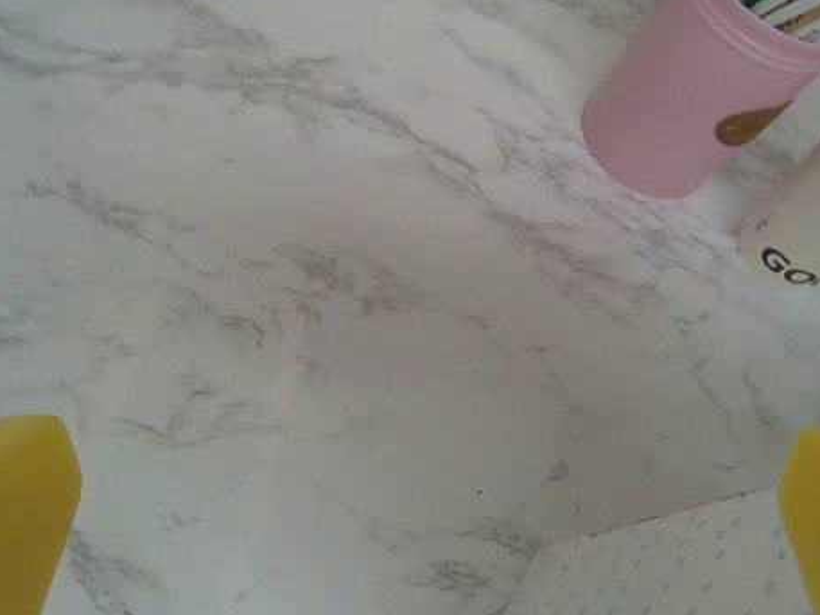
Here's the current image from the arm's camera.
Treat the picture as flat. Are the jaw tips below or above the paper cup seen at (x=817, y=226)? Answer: In the picture, the jaw tips are below the paper cup seen at (x=817, y=226).
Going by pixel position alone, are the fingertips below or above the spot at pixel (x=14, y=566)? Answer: In the image, the fingertips are above the spot at pixel (x=14, y=566).
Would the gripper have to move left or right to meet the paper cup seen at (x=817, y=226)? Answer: Right, as far as I can tell.
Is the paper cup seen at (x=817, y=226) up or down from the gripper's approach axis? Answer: You'd move down.
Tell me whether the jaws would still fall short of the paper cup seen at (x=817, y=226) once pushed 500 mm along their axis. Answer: no
